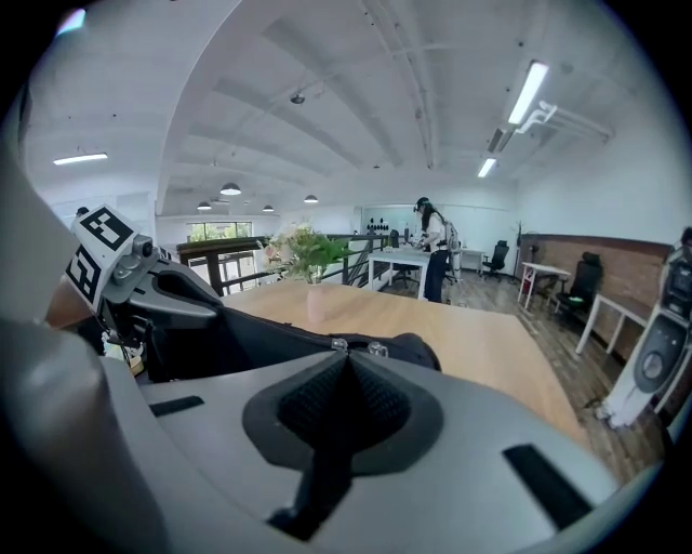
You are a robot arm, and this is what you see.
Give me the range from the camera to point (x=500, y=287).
3091 millimetres
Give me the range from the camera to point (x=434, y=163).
4100 millimetres
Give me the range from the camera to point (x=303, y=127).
2954 millimetres
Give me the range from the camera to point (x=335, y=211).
5741 millimetres
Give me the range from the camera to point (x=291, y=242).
398 millimetres
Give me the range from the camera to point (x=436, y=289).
2117 millimetres
